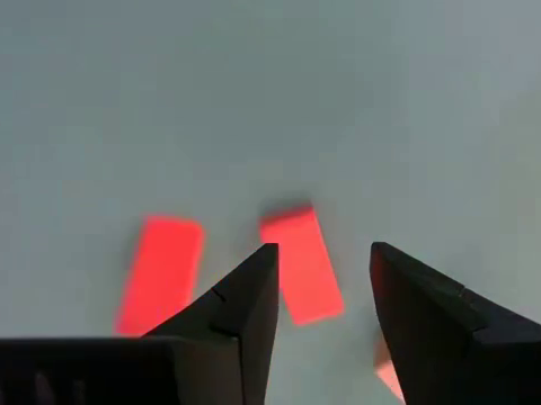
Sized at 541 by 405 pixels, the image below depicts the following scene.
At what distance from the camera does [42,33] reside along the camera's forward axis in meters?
0.164

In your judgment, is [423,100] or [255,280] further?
[423,100]

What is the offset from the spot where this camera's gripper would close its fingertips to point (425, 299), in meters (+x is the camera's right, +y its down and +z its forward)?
(0.012, 0.001, -0.037)

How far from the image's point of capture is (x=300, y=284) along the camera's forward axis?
19.9 centimetres

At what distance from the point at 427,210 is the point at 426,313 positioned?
0.443 ft

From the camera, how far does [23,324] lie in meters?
0.214

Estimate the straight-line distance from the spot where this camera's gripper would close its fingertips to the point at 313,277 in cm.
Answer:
9.2

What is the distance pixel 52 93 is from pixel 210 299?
5.87 inches

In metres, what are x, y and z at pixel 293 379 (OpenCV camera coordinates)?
(0.015, 0.111, 0.230)

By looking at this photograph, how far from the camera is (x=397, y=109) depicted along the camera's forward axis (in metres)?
0.176

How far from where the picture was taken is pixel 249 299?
2.81 inches

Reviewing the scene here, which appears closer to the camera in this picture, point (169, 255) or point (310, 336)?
point (169, 255)

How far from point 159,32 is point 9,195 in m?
0.109

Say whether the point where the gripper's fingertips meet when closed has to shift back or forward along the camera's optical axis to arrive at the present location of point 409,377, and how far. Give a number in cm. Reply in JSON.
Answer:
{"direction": "back", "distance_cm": 2.8}

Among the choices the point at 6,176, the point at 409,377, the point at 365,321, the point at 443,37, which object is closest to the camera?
the point at 409,377

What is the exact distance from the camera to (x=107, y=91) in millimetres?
173

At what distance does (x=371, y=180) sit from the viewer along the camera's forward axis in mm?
188

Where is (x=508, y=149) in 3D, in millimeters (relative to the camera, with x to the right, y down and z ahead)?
(124, -28, 182)

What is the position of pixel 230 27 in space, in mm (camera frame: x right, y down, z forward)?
(-17, -77, 163)

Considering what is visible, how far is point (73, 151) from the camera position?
7.15 inches

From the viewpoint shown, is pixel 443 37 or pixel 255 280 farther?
pixel 443 37

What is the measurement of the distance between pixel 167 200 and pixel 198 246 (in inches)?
1.11

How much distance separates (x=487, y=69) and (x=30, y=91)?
0.695 feet

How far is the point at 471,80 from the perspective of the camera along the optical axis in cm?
17.1

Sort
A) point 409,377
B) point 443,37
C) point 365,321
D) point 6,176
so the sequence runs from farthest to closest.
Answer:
point 365,321
point 6,176
point 443,37
point 409,377

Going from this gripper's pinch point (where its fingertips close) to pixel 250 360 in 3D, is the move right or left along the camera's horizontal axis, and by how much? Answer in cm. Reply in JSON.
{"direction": "left", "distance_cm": 2.2}

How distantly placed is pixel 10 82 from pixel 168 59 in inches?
2.78
